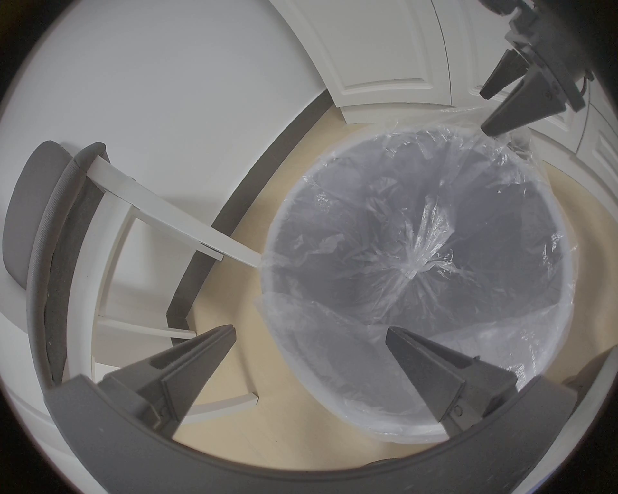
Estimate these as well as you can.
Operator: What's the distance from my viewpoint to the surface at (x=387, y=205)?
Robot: About 18.1 cm
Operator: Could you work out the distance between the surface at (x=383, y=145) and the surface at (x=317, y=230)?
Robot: About 10.8 cm
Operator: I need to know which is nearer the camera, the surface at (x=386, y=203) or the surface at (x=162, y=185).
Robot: The surface at (x=386, y=203)
